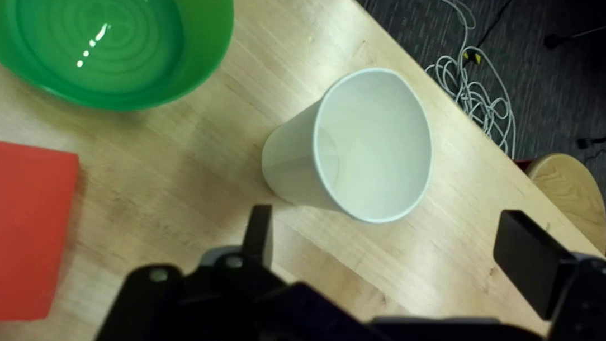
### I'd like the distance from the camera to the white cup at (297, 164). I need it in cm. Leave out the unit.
20.9

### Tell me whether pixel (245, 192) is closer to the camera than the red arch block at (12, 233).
no

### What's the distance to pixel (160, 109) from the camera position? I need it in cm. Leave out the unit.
25.2

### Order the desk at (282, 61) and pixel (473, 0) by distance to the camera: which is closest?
desk at (282, 61)

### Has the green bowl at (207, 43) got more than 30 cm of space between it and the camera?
no

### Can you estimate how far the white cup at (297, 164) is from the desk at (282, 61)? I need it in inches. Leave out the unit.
4.4

